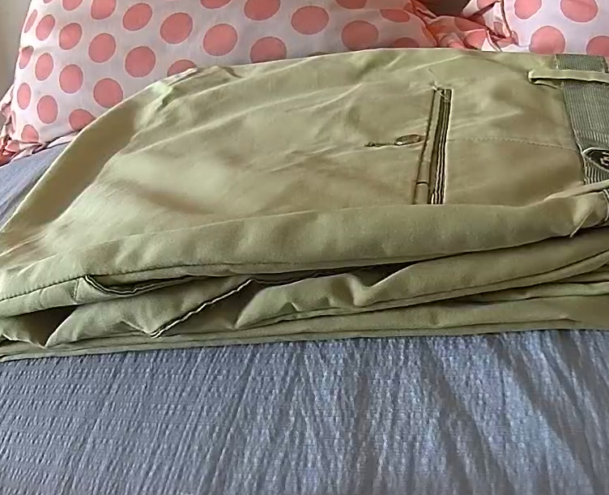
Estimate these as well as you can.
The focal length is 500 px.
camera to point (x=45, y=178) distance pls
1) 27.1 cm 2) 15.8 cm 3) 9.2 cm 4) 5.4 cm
1
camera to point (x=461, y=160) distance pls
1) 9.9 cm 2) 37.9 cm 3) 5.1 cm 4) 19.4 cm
4
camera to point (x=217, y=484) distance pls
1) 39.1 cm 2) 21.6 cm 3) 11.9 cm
3
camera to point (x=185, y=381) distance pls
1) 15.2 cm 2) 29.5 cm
1
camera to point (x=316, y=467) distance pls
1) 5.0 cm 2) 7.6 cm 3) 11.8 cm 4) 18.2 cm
3
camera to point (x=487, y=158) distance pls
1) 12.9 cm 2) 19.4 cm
2
